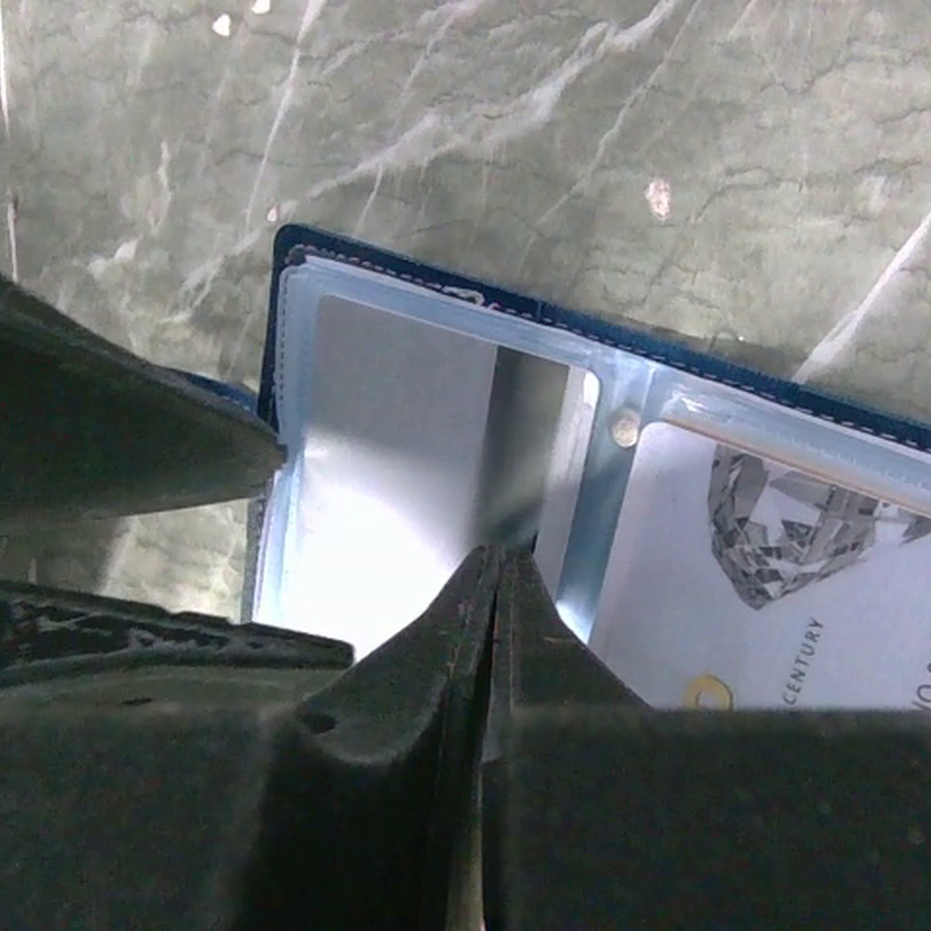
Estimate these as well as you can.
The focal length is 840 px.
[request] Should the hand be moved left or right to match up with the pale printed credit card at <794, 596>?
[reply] Right
